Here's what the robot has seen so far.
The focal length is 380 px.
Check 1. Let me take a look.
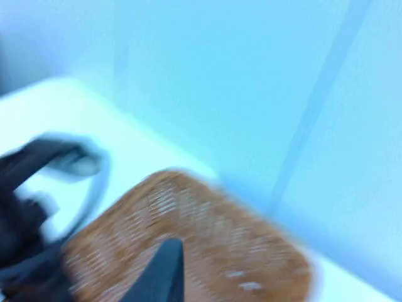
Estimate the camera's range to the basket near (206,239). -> 56.4 cm
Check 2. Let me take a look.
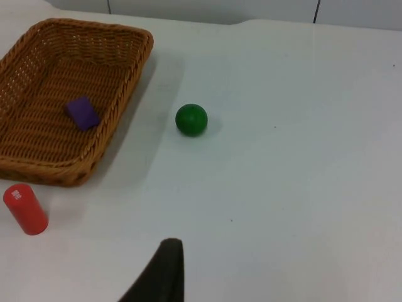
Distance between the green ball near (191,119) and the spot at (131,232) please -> 17.0 cm
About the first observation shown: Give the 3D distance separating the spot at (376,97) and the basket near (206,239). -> 29.8 cm
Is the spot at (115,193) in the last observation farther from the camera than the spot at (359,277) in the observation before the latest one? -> Nope
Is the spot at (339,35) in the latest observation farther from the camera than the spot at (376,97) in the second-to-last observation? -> Yep
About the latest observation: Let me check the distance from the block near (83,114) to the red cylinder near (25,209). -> 16.6 cm
